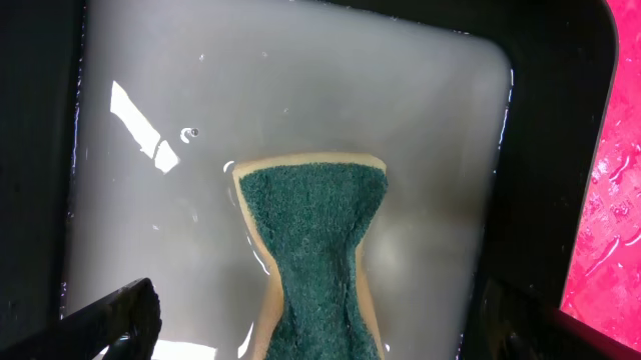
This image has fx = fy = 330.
<question>Camera-to-spot at pixel (301, 112) range? No need to be exact.</question>
<answer>0.13 m</answer>
<question>Need depth of the spot at pixel (43, 319) from the camera. No need to be exact.</question>
<answer>0.12 m</answer>
<question>The spot at pixel (593, 79) — depth? No need to be exact.</question>
<answer>0.11 m</answer>
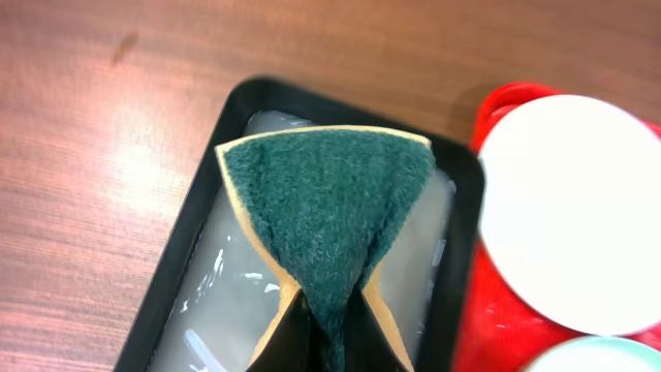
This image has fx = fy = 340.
<question>Camera-to-spot at pixel (366, 112) range? No need to be exact.</question>
<answer>0.23 m</answer>
<question>Need depth of the spot at pixel (556, 193) from the camera. No need to be exact.</question>
<answer>0.28 m</answer>
<question>The spot at pixel (547, 128) — depth? No need to be exact.</question>
<answer>0.28 m</answer>
